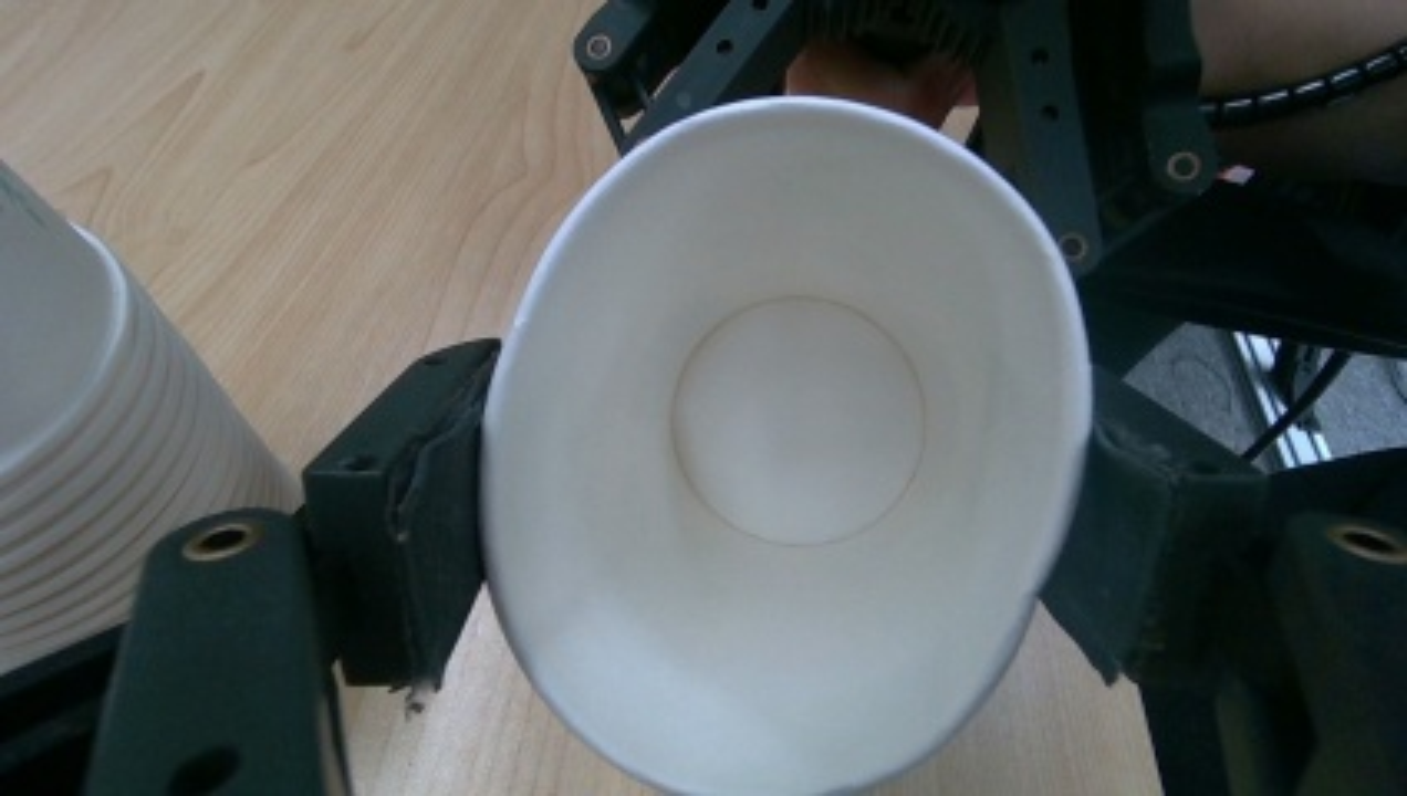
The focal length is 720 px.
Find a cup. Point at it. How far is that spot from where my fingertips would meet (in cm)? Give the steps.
Where the fingertips would meet: at (767, 411), depth ≈ 11.2 cm
Cup: at (798, 436), depth ≈ 11.0 cm
Ahead = object depth − fingertip depth = 11.0 − 11.2 = -0.2 cm
Right of the fingertips ≈ 0.4 cm
Down from the fingertips ≈ 0.4 cm
Total distance = √(ahead² + right² + down²) = √((-0.2)² + 0.4² + 0.4²) = 0.6 cm
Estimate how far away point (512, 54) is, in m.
0.355
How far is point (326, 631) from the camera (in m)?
0.064
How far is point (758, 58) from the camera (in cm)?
13.2
